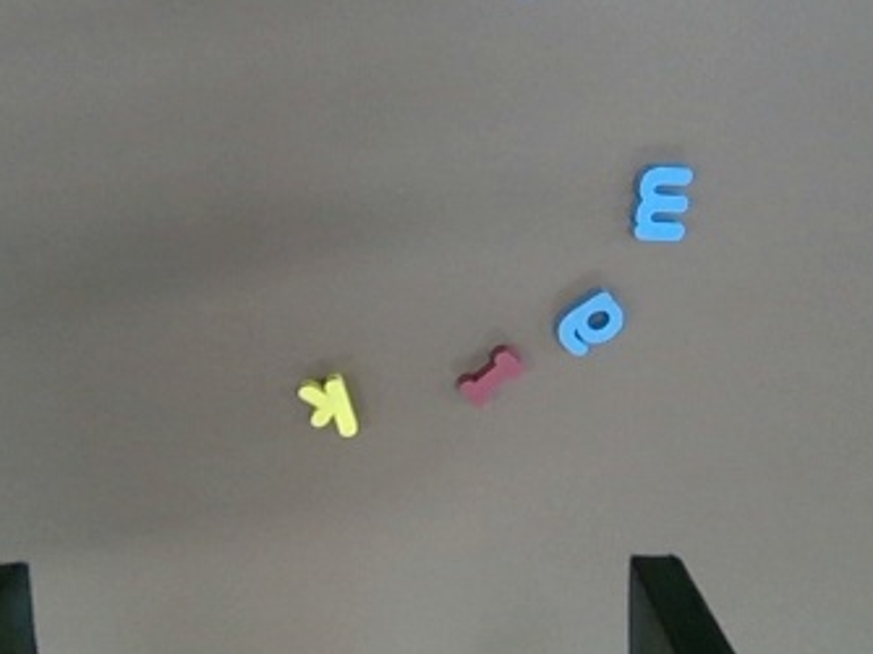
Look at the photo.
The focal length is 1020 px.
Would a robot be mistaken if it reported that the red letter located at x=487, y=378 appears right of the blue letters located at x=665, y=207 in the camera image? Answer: Yes
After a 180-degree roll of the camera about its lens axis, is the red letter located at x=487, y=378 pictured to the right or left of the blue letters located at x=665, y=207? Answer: Right
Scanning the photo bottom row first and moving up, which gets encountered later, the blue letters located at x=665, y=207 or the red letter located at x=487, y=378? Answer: The blue letters
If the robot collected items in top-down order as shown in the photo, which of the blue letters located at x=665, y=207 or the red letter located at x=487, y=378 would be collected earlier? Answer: The blue letters
